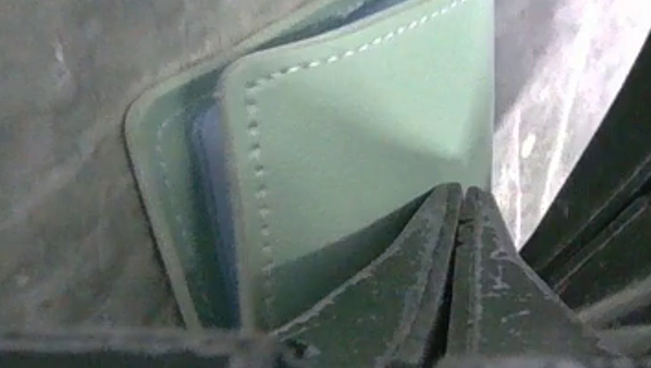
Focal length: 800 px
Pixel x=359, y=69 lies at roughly 12.3cm from the camera.
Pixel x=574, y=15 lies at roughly 21.6cm from the camera.
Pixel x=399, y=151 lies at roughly 13.3cm from the camera.
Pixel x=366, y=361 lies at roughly 7.4cm from the camera.
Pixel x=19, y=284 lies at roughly 10.5cm from the camera.
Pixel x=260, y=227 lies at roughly 11.7cm from the camera.
